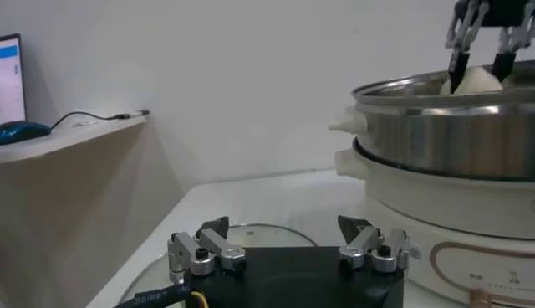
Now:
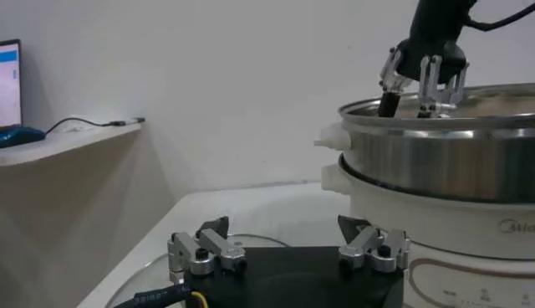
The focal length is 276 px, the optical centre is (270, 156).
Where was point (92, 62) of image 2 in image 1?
[93, 55]
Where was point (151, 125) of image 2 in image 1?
[156, 118]
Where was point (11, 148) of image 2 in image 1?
[17, 144]
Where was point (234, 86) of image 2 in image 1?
[238, 74]
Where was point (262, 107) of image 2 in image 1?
[268, 95]
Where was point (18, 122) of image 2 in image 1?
[23, 118]
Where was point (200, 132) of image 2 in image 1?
[205, 123]
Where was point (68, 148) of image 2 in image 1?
[74, 142]
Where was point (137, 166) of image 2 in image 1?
[143, 159]
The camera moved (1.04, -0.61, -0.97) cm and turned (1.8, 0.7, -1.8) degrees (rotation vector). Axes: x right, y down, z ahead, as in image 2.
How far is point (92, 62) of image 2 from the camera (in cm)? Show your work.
Same point in image 1: (93, 55)
Lens distortion: small
Corrected for the turn = (93, 55) rotated by (-1.8, -0.7, 1.8) degrees = (93, 58)
Parallax in y = 58 − 62 = -4 px, too small to triangulate
Estimated depth ≈ 70.1 cm
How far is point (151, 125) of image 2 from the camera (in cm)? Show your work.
Same point in image 1: (156, 118)
Lens distortion: small
Corrected for the turn = (156, 118) rotated by (-1.8, -0.7, 1.8) degrees = (154, 123)
Parallax in x = 154 − 151 = 3 px, too small to triangulate
Estimated depth ≈ 72.8 cm
